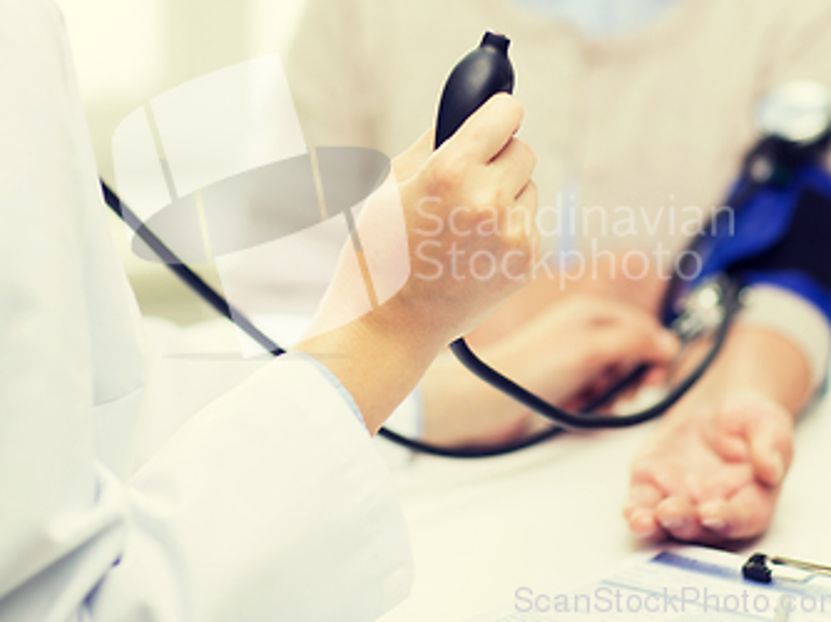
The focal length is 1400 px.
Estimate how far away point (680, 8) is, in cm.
120.2
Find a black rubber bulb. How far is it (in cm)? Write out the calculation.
Position in the image: (473, 83)
Edges: (434, 145), (506, 38)
Size in pixels = √((506 - 434)² + (145 - 38)²) = 129 px
Physical size ≈ 6.0 cm
Depth = focal length · physical size / size in pixels = 1400 · 6.0 / 129 = 65.1 cm
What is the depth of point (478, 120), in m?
0.633
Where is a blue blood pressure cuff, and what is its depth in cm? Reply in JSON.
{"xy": [789, 240], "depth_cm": 101.5}
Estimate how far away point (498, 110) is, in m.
0.637
